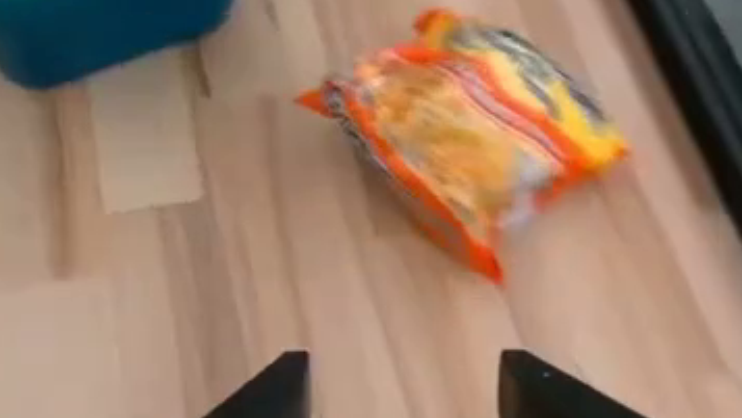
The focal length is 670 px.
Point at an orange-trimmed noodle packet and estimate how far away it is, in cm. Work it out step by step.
Position in the image: (470, 121)
Edge pixels: (391, 48), (545, 203)
Apparent size = sqrt((545 - 391)^2 + (203 - 48)^2) = 218 px
Actual size: about 9.8 cm
Depth = focal length * actual size / apparent size = 670 * 9.8 / 218 = 30.1 cm
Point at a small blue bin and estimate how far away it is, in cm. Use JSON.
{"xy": [100, 13], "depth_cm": 27.0}
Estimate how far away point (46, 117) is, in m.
0.294
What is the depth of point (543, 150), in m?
0.297
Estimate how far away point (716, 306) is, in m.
0.316
